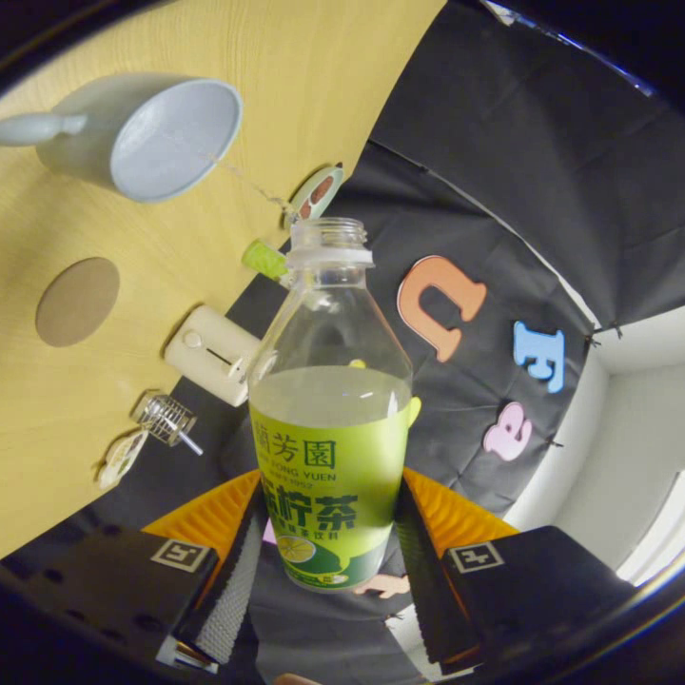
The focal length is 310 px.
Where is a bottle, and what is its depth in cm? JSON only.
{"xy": [329, 374], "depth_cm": 9.2}
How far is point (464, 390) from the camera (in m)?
0.946
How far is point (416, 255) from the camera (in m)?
0.898
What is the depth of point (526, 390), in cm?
101.7
